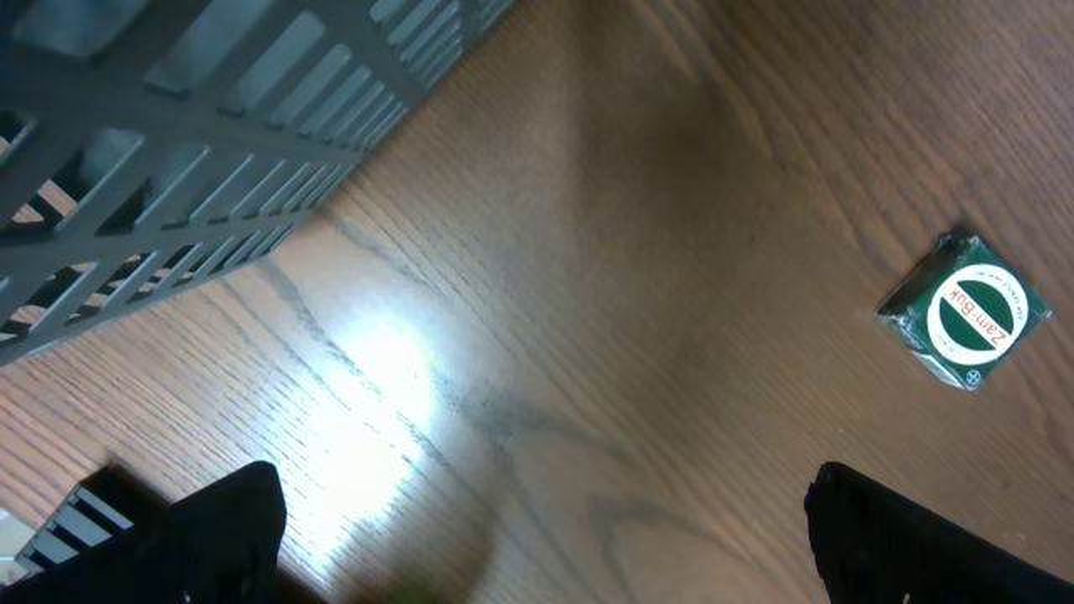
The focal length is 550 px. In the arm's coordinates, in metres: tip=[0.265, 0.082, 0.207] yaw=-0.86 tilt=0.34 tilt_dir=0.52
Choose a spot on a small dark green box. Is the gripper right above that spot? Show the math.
Small dark green box: pixel (960, 311)
Where the gripper would land: (514, 316)
Offset right in the picture ≈ 0.246 m
Offset up in the picture ≈ 0.008 m
Picture right, in the arm's axes = (cos(yaw), sin(yaw)) = (cos(-0.86), sin(-0.86)) = (0.652, -0.758)
Picture up, in the arm's axes = (-sin(yaw), cos(yaw)) = (0.758, 0.652)
Move = offset right · picture right + offset up · picture up = 0.246 · (0.652, -0.758) + 0.008 · (0.758, 0.652) = (0.166, -0.181) m
New position = tip + move = (0.265, 0.082) + (0.166, -0.181) = (0.431, -0.099) m
Distance to move = √(0.166² + (-0.181)²) = 0.246 m
Lined up (within 0.02 m)? 0.246 ≥ 0.02, so no
